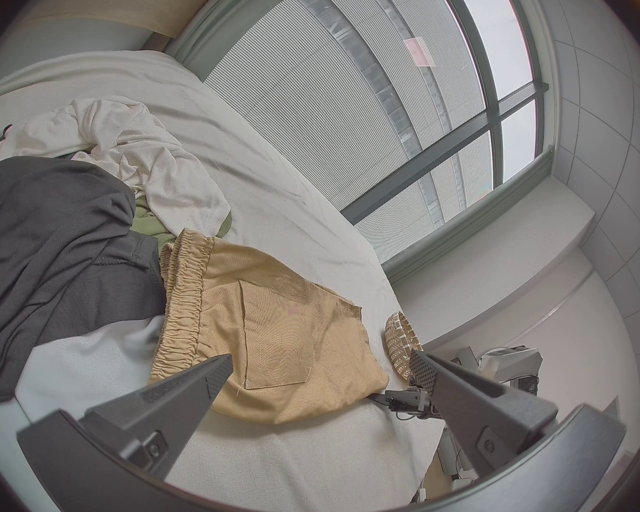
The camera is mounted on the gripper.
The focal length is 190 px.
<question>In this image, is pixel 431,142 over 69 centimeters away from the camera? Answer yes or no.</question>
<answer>yes</answer>
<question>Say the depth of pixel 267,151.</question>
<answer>76.8 centimeters</answer>
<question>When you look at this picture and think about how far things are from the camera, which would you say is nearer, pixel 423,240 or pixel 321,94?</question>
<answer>pixel 321,94</answer>
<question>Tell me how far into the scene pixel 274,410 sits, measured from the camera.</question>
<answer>15.5 centimeters</answer>
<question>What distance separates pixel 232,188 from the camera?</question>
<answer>37.8 centimeters</answer>
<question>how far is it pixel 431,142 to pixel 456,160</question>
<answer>27.8 centimeters</answer>
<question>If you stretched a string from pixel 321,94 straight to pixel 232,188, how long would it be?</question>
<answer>96.1 centimeters</answer>
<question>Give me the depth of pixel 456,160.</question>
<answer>128.4 centimeters</answer>
